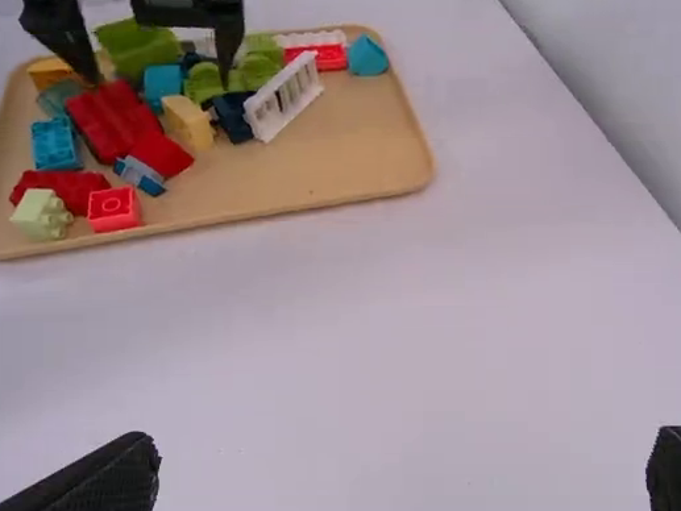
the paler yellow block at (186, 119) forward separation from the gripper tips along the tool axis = 387 millimetres
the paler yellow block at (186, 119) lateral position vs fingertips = 191 millimetres left
